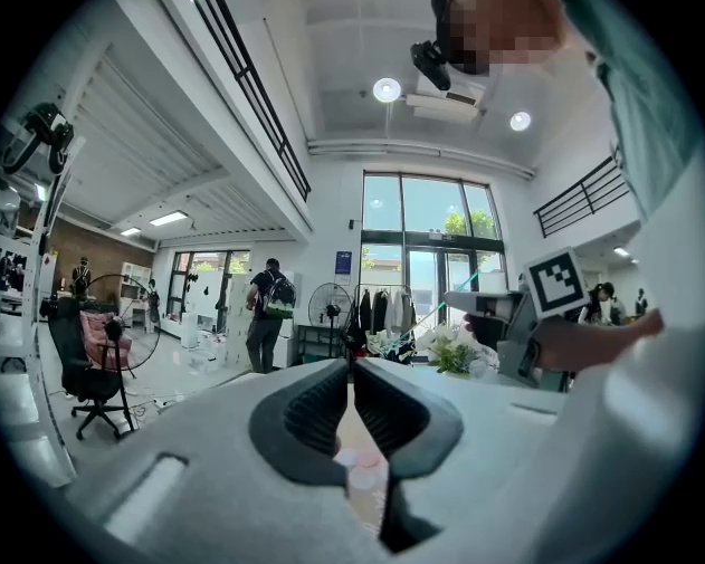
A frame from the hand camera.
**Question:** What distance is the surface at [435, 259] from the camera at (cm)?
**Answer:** ~335cm.

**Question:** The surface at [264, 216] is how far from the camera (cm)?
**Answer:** ~275cm.

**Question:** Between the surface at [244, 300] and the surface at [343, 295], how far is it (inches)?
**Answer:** ~72in.

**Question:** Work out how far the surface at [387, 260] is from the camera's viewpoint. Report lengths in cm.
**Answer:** ~339cm.

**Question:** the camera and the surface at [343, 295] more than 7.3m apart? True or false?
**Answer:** False.

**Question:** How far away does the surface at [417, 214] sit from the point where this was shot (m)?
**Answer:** ~3.49m.

